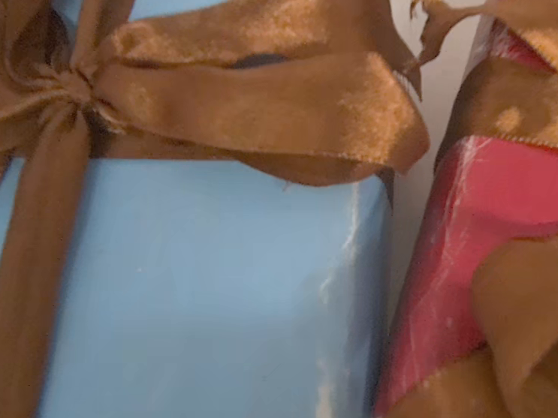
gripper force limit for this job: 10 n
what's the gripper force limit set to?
the gripper force limit is 10 n.

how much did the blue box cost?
can't tell from a photo

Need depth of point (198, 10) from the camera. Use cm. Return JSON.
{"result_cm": 11.6}

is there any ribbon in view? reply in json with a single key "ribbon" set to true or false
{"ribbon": true}

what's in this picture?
it's a close-up of two boxes that look like wrapped gifts, one light blue and one pinkish red, both with shiny brown ribbon.

